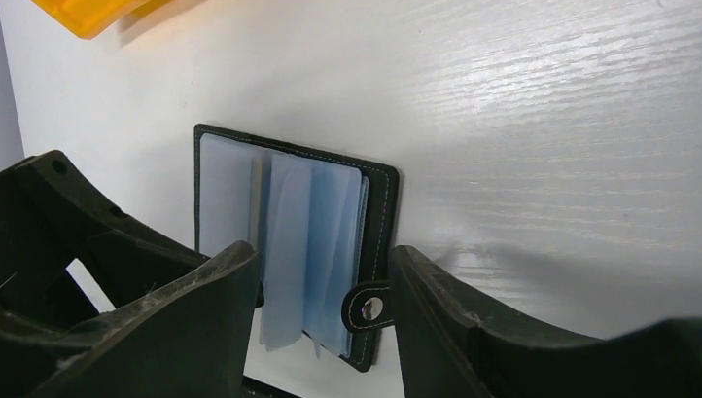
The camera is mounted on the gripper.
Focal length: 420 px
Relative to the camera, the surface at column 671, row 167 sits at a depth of 12.9 cm.
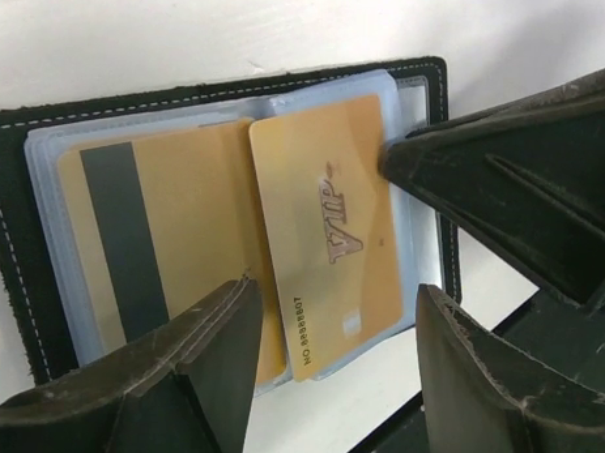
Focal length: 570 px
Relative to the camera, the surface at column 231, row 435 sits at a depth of 11.9 cm.
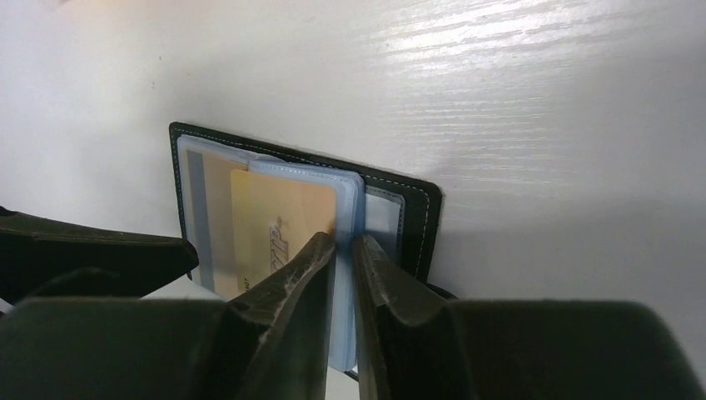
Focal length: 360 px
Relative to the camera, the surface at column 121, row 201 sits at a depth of 28.0 cm.
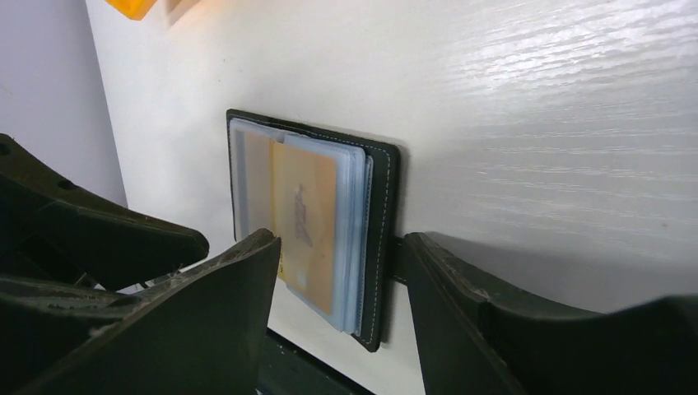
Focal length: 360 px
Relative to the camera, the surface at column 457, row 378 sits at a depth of 8.3 cm.
